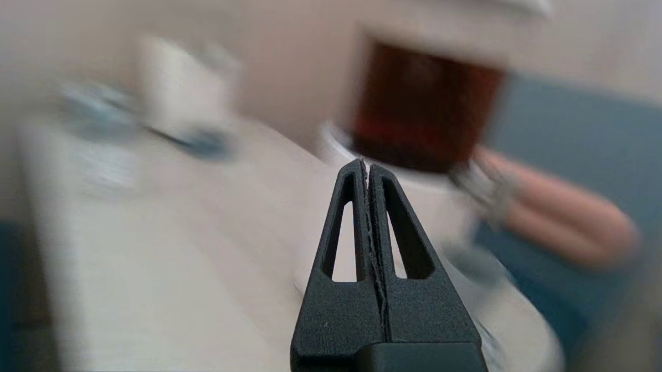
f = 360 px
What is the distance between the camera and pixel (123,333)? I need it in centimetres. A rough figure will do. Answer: roughly 43 centimetres
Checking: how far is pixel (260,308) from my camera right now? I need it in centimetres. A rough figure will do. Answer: roughly 52 centimetres
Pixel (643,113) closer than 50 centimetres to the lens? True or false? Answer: false
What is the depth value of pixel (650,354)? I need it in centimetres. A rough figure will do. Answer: roughly 112 centimetres
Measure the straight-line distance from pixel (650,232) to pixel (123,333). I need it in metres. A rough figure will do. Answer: roughly 1.35 metres
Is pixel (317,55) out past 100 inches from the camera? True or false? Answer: false
